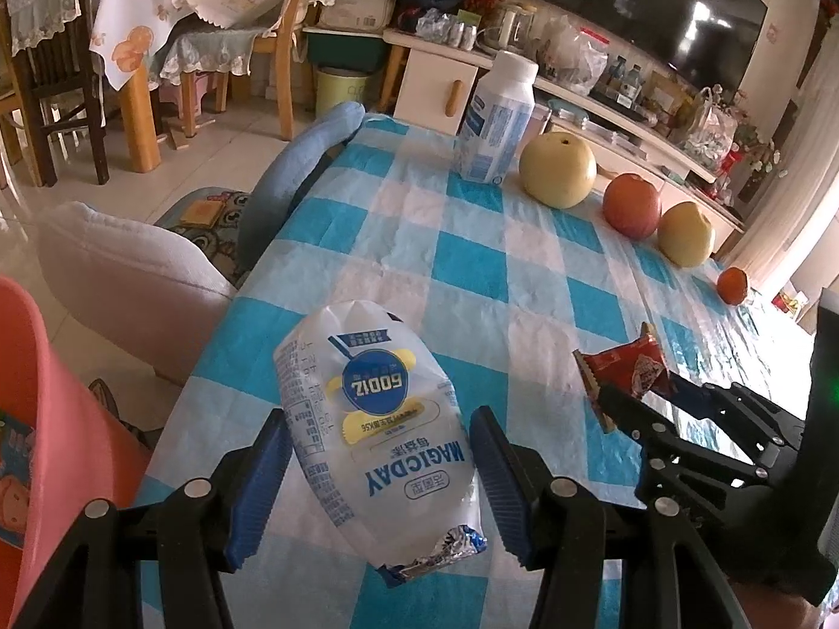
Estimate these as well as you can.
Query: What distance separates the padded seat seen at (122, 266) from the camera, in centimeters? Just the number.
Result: 20.0
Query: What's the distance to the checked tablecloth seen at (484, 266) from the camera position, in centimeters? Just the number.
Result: 25.8
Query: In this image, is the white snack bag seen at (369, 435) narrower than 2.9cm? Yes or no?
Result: No
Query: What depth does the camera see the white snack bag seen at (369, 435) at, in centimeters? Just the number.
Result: 10.7
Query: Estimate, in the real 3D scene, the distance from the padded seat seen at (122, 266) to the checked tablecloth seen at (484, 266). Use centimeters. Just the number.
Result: 25.3
